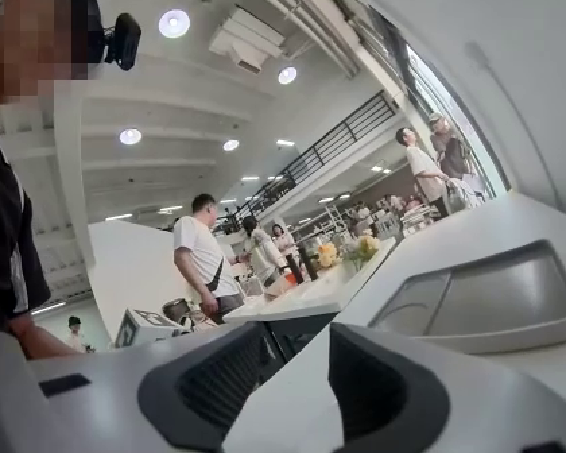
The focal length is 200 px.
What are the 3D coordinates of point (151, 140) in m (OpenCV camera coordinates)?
(-3.289, -2.120, 4.350)

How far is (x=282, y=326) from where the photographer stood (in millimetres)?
735

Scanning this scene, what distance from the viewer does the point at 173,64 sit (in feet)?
9.998

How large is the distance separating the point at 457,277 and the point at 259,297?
1127 millimetres

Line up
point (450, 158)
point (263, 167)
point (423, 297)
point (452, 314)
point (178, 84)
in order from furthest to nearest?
point (263, 167) → point (178, 84) → point (450, 158) → point (423, 297) → point (452, 314)

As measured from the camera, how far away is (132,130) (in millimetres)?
3738

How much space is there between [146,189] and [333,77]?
619.7cm

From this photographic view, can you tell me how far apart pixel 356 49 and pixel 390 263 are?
5038 millimetres

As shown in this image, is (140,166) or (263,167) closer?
(140,166)

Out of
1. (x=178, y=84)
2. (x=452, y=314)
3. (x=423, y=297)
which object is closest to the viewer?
(x=452, y=314)

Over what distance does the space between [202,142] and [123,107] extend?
2.347m

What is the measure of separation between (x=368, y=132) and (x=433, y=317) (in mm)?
5134

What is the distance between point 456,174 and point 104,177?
721.6 centimetres

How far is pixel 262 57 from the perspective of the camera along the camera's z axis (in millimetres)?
3574

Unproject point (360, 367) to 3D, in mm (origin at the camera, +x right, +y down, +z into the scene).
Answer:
(33, 61, 74)

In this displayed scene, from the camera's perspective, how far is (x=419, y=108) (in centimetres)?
309.2

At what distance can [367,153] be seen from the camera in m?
4.530

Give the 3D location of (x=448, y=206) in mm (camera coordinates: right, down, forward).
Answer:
(1873, -217, 1912)

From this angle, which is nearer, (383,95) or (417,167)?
(417,167)

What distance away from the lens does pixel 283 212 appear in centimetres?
599.4

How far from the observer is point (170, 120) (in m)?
4.171

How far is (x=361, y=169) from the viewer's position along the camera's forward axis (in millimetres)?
5026

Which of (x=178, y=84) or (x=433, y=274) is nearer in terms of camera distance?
(x=433, y=274)
